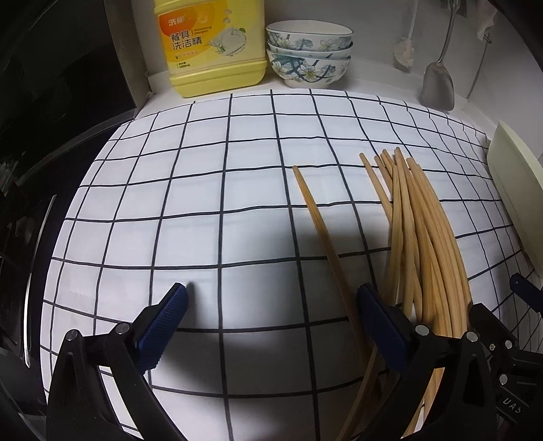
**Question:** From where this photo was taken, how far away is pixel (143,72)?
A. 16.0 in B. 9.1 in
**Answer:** B

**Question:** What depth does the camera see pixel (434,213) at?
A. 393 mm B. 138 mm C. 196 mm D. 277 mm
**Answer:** B

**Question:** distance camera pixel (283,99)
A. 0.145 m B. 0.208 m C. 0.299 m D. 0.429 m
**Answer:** B

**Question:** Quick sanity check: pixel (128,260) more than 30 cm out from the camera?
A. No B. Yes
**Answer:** A

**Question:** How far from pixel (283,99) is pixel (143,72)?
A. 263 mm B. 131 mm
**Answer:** A

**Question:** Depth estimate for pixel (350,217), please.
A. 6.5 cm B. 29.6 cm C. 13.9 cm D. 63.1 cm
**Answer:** C

